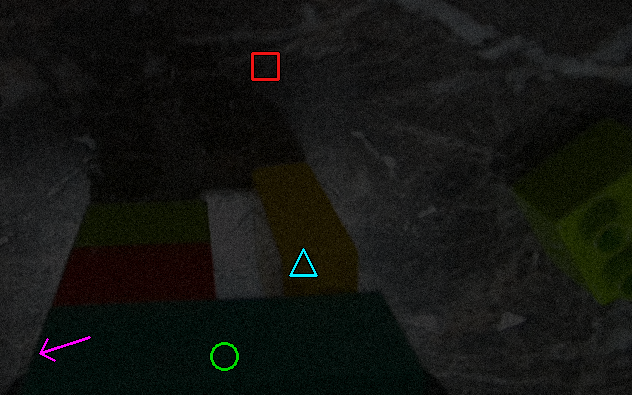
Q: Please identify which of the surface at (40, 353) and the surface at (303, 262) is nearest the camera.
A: the surface at (40, 353)
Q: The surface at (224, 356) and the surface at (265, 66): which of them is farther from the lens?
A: the surface at (265, 66)
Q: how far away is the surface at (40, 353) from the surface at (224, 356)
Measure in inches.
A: 1.2 in
